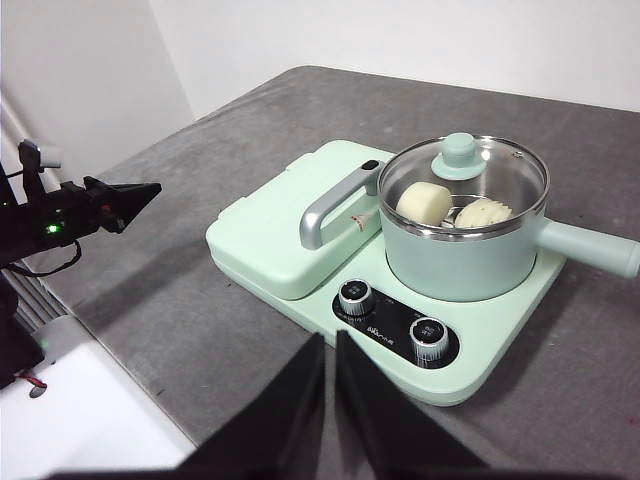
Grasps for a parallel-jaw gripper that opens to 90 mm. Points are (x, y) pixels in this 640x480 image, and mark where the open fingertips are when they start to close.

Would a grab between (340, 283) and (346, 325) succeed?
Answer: Yes

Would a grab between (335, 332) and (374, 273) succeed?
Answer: No

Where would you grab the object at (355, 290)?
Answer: [[332, 280], [383, 324]]

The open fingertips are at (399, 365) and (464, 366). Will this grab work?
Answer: No

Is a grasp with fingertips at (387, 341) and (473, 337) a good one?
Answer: Yes

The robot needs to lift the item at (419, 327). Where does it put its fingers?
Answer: [[399, 342], [461, 342]]

